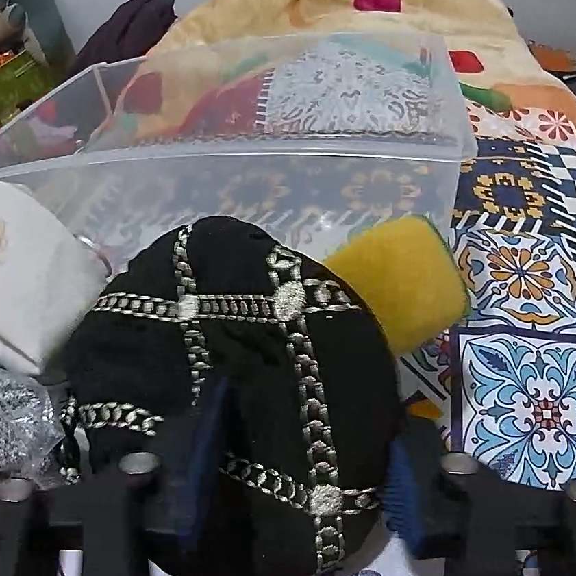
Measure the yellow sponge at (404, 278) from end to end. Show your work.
Physical size ≈ 3.1 cm
Edges: (367, 230), (443, 329)
Size in the image = sqrt((443 - 367)^2 + (329 - 230)^2) = 125 px
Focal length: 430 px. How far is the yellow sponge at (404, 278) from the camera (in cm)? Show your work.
Depth = focal length * physical size / size in the image = 430 * 3.1 / 125 = 10.7 cm
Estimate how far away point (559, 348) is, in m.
0.139
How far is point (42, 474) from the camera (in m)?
0.098
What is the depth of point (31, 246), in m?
0.146
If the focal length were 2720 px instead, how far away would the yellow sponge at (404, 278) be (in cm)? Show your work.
Depth = focal length * physical size / size in the image = 2720 * 3.1 / 125 = 67.5 cm
